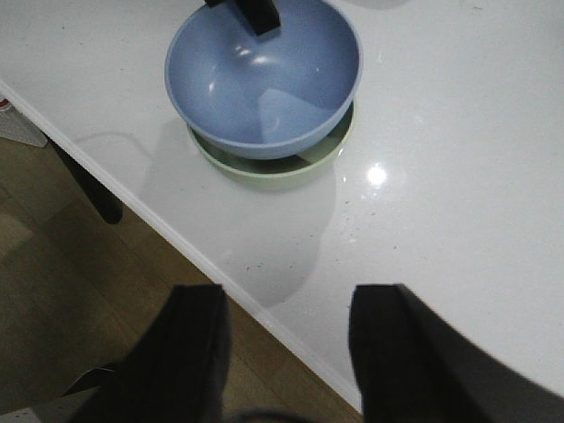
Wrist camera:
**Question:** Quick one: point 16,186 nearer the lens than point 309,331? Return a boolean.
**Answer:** False

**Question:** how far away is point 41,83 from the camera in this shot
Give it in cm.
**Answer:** 45 centimeters

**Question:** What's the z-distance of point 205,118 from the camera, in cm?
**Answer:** 35 centimeters

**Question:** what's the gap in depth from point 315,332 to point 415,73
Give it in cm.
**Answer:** 12 centimeters

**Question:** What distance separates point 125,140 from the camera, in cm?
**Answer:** 42 centimeters

